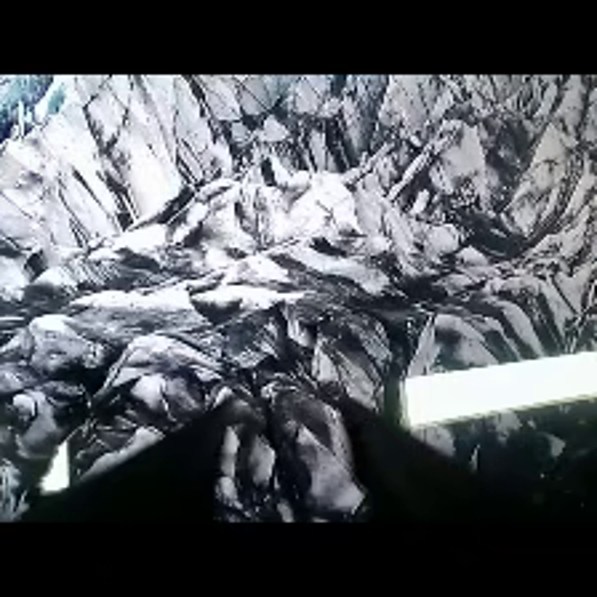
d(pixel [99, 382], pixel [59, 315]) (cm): 5
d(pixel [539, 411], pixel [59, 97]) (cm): 46
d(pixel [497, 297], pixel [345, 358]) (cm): 15
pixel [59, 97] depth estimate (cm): 43
